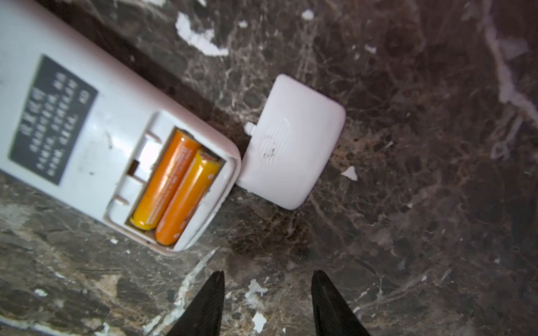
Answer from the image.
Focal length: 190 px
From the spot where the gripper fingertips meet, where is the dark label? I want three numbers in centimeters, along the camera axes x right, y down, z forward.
(-6.9, -6.8, -3.3)

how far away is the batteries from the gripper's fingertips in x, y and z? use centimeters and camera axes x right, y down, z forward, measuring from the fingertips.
(-3.5, -4.6, -1.9)

